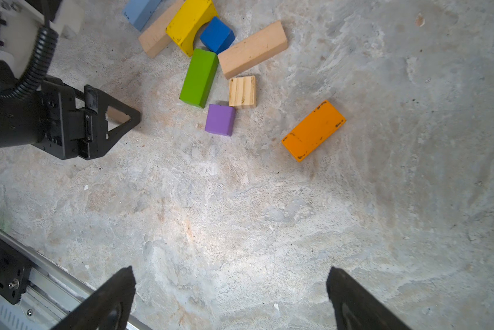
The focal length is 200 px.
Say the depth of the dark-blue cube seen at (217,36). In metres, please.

0.230m.

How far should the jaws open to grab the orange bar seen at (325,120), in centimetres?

2.8cm.

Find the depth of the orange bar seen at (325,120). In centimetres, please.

19.7cm.

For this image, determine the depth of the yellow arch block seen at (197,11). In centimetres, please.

22.5cm.

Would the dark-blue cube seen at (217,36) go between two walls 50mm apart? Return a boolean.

True

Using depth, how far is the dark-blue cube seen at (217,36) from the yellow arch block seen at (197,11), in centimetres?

3.2cm.

